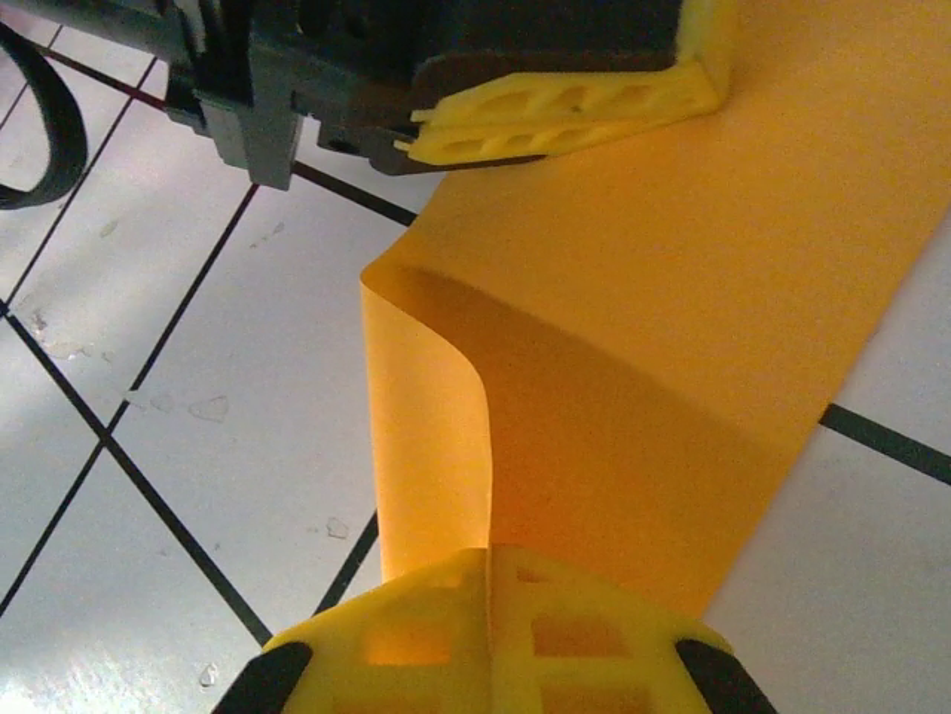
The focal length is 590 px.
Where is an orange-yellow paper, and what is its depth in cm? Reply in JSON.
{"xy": [615, 330], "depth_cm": 11.3}
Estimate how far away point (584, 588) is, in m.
0.07
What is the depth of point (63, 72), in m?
0.27
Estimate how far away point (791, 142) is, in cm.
10.7
